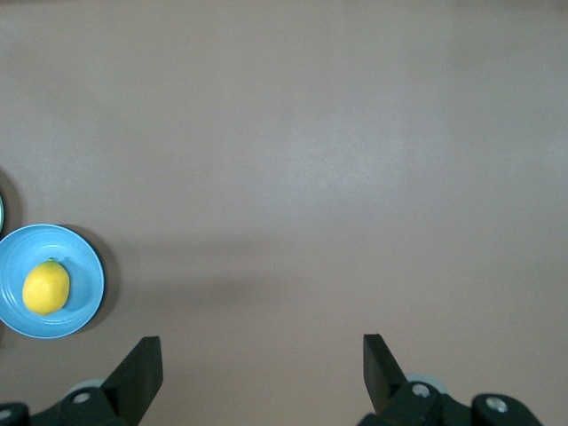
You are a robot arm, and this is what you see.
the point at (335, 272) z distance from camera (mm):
614
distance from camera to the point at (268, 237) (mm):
608
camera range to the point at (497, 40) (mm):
599
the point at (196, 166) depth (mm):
600
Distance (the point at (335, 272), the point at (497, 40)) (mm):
500
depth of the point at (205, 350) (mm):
616
